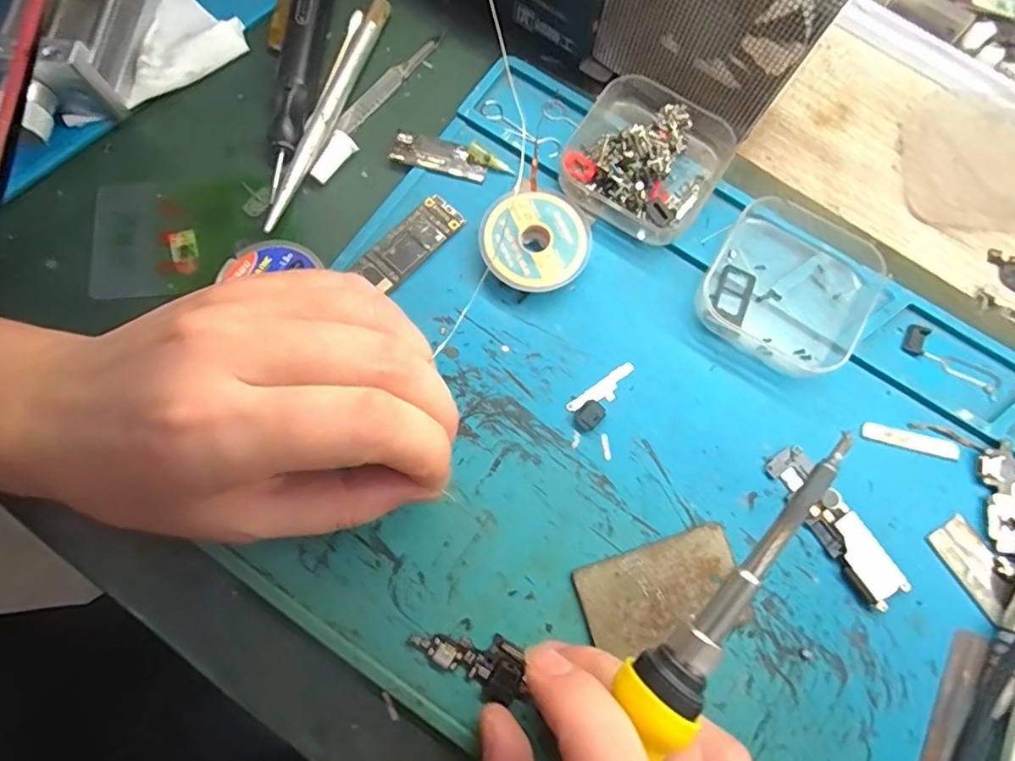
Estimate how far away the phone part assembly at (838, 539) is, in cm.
21.4
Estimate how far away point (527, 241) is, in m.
0.227
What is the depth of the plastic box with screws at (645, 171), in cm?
23.9
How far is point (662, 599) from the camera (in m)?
0.204
